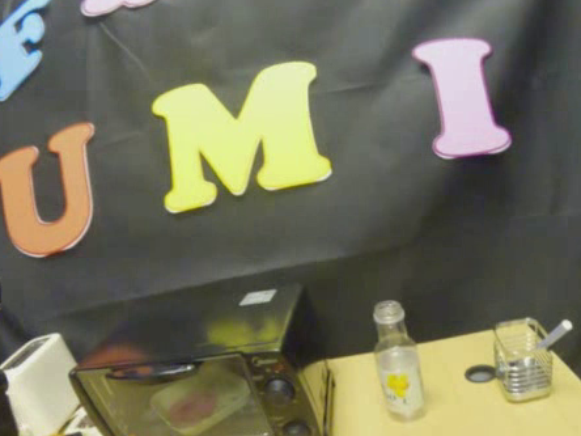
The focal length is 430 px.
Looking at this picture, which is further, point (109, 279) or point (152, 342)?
point (109, 279)

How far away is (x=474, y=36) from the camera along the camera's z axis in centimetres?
74.4

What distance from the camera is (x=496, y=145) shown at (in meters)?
0.739

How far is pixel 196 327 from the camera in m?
0.591

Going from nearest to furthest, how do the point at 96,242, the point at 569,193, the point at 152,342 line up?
1. the point at 152,342
2. the point at 569,193
3. the point at 96,242

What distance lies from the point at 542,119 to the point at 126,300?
0.960 meters

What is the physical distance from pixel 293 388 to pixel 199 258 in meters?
0.437

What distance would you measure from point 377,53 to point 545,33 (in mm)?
372

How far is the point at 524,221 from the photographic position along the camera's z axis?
2.418 ft

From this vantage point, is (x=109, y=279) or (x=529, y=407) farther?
(x=109, y=279)

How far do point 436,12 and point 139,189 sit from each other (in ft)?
2.385

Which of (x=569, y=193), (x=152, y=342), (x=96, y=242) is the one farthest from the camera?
(x=96, y=242)

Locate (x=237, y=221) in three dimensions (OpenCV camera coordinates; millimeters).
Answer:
(-106, 6, 828)

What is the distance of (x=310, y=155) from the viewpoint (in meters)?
0.812

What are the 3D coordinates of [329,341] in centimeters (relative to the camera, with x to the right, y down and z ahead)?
(7.2, 28.0, 81.1)

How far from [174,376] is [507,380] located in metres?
0.451

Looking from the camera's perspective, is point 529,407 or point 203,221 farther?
point 203,221

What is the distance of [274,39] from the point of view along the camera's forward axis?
2.700ft

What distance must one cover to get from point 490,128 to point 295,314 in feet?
1.784

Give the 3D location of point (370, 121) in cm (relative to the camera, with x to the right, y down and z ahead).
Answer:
(14.4, -21.6, 78.7)

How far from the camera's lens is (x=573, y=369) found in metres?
0.728

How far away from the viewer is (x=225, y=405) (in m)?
0.484

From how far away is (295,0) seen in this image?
32.13 inches
